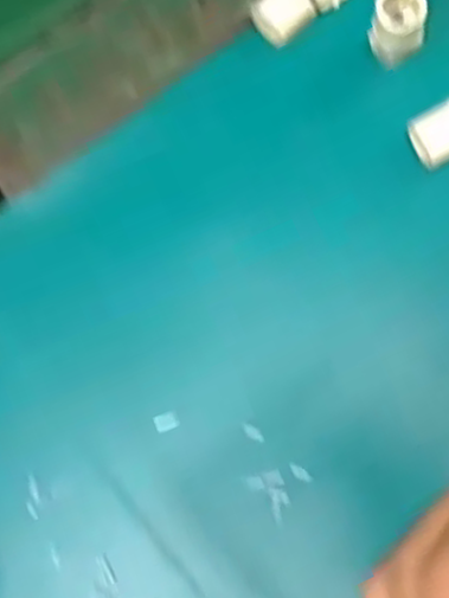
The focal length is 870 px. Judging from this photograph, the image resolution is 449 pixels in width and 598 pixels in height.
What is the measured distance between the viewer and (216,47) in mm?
354

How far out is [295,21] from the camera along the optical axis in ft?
1.119

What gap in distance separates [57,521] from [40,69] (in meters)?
0.177

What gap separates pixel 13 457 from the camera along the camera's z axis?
1.055 ft

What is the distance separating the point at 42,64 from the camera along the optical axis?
1.186 feet

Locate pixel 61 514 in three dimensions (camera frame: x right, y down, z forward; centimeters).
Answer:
(-5.5, 7.3, 31.8)

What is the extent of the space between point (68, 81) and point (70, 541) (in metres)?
0.177

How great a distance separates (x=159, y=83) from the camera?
1.161 ft

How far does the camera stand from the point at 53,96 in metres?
0.357

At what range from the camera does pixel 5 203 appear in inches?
13.66

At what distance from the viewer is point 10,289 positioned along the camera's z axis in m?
0.338

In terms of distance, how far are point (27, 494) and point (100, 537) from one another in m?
0.029

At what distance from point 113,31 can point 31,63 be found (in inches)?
1.43

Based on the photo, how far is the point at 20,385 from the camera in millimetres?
328

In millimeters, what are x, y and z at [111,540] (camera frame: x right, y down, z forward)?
(-37, 81, 317)

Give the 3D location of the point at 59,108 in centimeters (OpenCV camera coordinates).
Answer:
(-6.7, -7.8, 35.6)

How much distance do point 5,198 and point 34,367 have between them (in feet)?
0.224
